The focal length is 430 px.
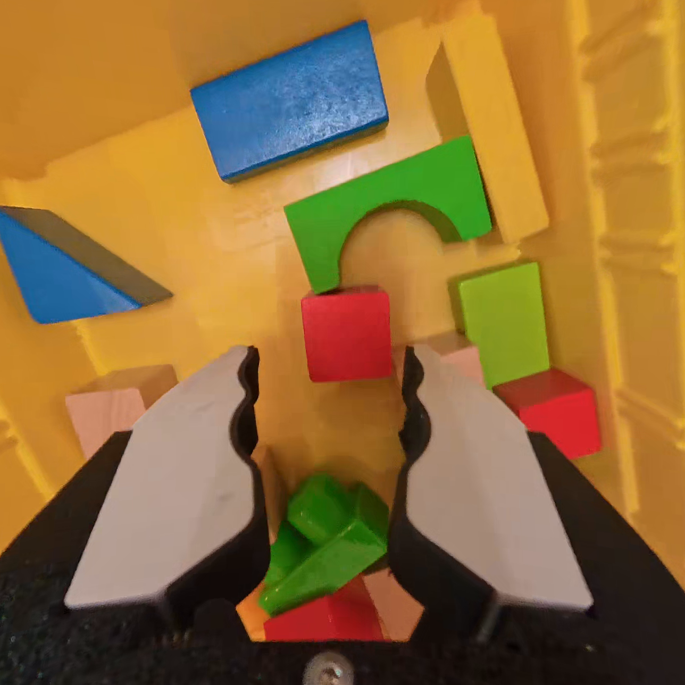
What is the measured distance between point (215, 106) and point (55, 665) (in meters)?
0.153

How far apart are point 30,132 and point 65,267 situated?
43 mm

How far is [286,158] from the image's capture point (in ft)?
0.505

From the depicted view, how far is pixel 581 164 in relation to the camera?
0.123 metres

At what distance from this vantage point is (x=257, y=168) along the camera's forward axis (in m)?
0.153

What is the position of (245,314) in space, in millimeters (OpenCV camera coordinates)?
(-40, -10, 177)

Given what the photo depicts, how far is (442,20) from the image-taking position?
0.510 feet

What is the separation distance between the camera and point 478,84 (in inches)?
5.23

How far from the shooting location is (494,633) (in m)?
0.060

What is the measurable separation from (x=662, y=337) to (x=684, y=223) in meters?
0.029

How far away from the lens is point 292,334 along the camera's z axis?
0.587ft

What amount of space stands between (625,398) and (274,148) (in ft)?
0.451

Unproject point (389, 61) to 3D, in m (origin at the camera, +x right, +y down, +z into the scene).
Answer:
(0.016, -0.094, 0.159)

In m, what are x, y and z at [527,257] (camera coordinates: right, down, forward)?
(0.069, -0.030, 0.166)

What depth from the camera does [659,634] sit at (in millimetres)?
54

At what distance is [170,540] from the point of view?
0.065 m
